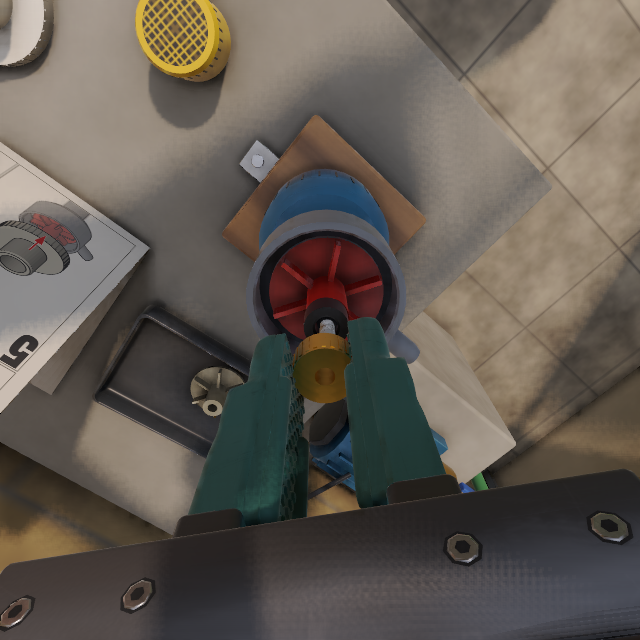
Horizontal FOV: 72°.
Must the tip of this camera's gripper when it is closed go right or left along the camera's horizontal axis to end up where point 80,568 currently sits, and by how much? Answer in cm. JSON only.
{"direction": "left", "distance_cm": 3.7}

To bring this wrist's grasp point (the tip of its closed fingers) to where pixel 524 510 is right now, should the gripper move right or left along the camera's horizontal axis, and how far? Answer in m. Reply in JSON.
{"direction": "right", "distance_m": 0.025}

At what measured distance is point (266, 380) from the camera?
4.79 inches

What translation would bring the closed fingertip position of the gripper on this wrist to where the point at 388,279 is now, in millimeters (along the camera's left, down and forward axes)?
(-31, -34, 58)

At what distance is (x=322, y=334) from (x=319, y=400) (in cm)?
2.2

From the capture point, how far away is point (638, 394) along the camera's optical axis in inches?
48.48

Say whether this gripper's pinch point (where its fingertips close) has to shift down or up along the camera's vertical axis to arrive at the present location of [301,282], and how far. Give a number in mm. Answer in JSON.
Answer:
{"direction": "up", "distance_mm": 31}

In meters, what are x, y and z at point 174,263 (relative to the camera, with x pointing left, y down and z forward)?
(0.125, -0.049, 0.380)

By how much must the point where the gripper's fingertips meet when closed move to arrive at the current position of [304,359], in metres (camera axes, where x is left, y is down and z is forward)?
(0.007, -0.002, -0.012)

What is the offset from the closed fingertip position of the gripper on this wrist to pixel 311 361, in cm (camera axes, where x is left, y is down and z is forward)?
(0.4, -0.1, -1.1)

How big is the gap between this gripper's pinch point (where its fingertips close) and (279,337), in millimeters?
19

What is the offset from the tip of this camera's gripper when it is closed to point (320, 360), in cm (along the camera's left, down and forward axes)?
(0.1, -0.1, -1.1)

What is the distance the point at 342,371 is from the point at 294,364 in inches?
0.63

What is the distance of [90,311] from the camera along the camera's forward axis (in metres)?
0.320

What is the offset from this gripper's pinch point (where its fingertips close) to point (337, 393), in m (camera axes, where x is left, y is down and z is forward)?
(-0.004, 0.010, -0.006)

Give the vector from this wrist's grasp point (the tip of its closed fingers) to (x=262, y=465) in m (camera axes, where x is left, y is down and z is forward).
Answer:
(0.014, 0.016, -0.061)

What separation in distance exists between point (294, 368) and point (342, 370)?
0.051 ft

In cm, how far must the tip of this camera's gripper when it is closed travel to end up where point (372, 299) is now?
6.6

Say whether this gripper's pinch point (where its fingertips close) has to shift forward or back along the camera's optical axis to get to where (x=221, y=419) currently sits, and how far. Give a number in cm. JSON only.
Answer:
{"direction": "back", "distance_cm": 4.3}

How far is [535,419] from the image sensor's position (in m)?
1.362
